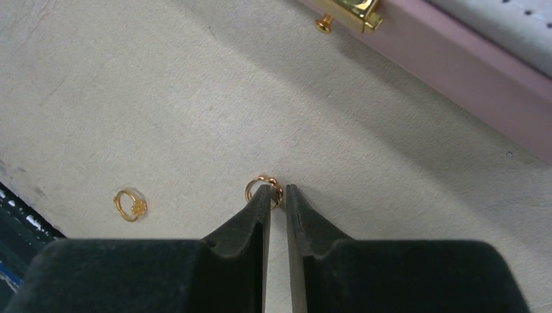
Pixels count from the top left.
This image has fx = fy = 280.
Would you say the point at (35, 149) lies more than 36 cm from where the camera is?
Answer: no
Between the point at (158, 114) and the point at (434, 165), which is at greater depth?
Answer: the point at (158, 114)
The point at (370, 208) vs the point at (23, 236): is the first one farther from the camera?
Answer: no
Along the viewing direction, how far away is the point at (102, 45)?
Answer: approx. 15.9 cm
